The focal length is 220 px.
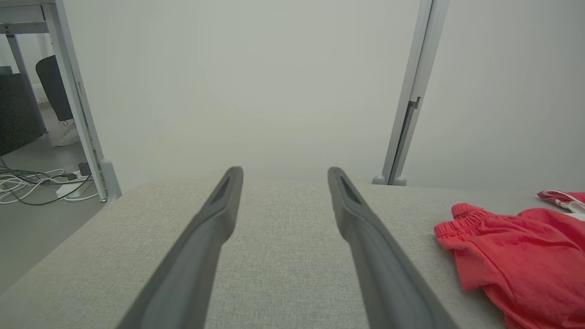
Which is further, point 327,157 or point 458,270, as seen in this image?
point 327,157

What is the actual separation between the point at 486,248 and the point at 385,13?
0.573 meters

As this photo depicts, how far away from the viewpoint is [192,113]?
27.56 inches

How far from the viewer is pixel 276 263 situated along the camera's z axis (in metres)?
0.265

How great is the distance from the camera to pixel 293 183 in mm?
448

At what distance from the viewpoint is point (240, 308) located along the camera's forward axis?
8.55 inches

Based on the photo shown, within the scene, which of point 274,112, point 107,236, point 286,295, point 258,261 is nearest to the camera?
point 286,295

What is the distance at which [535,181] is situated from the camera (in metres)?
0.726

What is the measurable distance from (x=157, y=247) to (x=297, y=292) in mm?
188

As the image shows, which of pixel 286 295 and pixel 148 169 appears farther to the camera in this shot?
pixel 148 169

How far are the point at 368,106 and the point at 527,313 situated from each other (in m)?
0.561

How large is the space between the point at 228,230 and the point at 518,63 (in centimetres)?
86.9

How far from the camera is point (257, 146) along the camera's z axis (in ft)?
2.410

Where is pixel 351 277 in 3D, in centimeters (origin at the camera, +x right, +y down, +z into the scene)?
(6.7, 13.1, 24.8)

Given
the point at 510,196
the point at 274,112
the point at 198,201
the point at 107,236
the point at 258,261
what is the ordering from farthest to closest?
the point at 274,112 → the point at 510,196 → the point at 198,201 → the point at 107,236 → the point at 258,261

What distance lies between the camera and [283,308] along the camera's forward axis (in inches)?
8.58

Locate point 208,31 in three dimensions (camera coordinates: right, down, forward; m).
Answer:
(-0.223, -0.346, 0.600)

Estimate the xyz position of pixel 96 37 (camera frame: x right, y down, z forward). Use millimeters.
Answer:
(-558, -351, 618)

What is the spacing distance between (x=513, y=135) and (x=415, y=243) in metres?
0.669

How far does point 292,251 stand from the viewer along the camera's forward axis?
28.2cm

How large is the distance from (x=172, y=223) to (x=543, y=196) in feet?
2.255

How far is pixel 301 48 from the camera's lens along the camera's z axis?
60.4 cm

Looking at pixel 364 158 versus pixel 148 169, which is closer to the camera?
pixel 364 158
